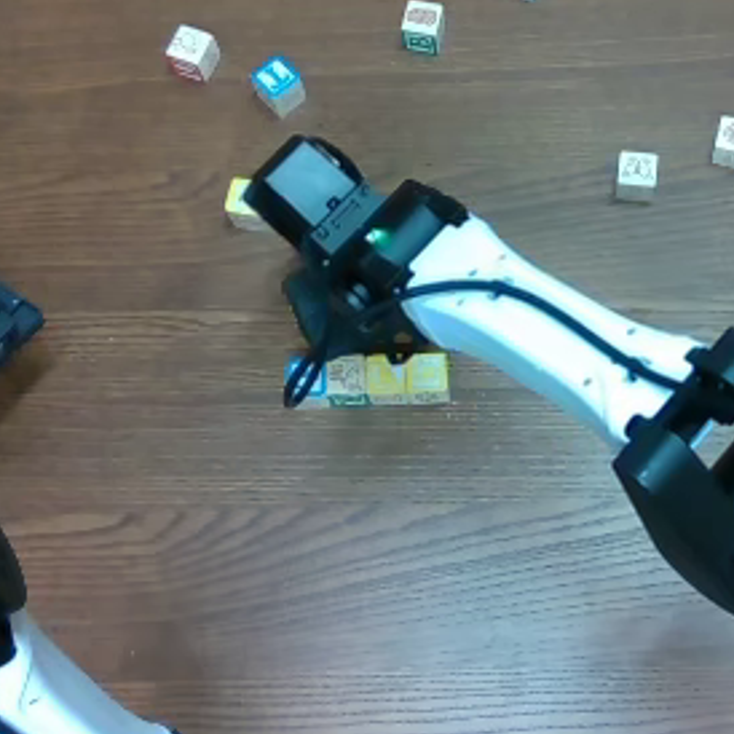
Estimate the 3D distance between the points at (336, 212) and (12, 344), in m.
0.277
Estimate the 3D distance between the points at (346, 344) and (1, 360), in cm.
23.8
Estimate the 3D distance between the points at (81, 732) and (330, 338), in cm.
33.0
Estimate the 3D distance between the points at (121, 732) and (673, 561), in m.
0.303
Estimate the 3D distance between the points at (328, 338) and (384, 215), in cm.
18.1
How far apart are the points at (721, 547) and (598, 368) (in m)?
0.102
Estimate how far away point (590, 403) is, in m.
0.586
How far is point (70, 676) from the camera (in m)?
0.613
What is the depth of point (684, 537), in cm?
56.4
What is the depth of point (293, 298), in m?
0.845
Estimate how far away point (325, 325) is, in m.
0.849
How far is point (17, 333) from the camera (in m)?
0.845
